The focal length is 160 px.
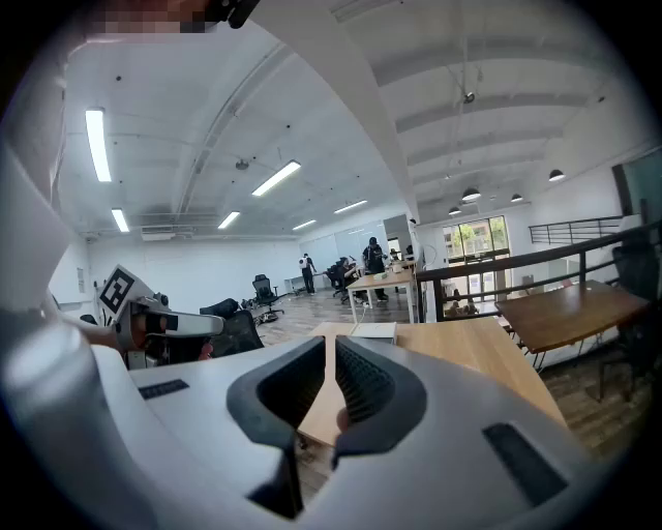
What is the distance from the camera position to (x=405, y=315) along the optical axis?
257.5 cm

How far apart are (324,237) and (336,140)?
3732 mm

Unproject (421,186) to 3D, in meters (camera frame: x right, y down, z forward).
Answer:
(3.045, -2.568, 4.616)

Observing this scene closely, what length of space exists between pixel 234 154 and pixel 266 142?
691mm

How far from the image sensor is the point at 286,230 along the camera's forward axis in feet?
22.16

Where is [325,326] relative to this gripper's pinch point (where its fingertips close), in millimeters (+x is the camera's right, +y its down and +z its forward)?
(-48, 444, 1037)

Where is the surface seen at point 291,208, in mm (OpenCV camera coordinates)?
(-1587, -2045, 5705)

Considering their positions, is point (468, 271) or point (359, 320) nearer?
point (468, 271)

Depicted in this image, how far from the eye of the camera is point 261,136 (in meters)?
2.21

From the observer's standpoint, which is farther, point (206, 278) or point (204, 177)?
point (206, 278)

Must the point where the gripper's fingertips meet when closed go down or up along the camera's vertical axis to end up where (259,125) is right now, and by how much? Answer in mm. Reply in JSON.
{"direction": "up", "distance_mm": 2331}

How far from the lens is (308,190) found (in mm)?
4751

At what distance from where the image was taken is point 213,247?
14.778ft

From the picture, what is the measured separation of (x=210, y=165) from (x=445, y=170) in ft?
20.18

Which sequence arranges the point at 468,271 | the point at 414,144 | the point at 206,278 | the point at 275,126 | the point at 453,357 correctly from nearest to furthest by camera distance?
the point at 453,357 → the point at 468,271 → the point at 275,126 → the point at 414,144 → the point at 206,278

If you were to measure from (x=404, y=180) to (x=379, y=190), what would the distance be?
11.084ft

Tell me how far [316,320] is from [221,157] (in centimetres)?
392.7

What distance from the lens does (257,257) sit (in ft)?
18.88

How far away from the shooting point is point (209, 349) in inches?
6.79

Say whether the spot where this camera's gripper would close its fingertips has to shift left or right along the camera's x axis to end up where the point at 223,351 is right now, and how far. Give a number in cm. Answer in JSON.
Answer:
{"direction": "left", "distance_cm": 83.8}

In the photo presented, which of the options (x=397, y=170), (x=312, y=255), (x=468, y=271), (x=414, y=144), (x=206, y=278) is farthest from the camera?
(x=312, y=255)

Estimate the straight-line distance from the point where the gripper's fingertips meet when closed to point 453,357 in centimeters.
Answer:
73.0

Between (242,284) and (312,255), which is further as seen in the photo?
(312,255)

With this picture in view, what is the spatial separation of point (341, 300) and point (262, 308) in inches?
109.45

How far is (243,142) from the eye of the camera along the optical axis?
86.90 inches

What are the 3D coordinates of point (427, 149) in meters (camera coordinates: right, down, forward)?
(2.365, -2.791, 3.022)

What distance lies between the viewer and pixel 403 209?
489.9 centimetres
